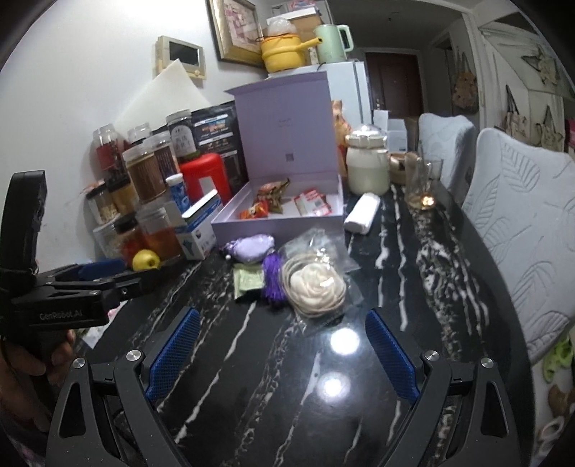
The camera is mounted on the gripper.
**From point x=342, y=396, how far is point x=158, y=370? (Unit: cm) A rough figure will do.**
about 16 cm

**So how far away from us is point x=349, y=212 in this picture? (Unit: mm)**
about 430 mm

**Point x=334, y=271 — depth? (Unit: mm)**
about 245 mm

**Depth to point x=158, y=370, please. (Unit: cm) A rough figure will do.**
about 6 cm

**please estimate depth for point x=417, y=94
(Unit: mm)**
about 2536 mm

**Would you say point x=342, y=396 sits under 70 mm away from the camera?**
no

